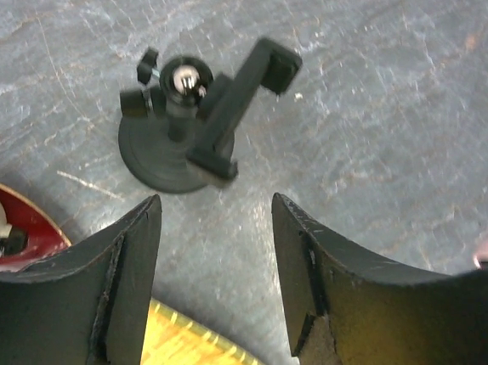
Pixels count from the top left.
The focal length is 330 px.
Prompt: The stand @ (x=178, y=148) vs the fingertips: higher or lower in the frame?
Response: higher

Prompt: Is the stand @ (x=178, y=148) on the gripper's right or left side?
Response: left

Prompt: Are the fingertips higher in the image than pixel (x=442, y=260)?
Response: yes

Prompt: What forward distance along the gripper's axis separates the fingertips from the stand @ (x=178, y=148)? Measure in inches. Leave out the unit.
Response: 5.1

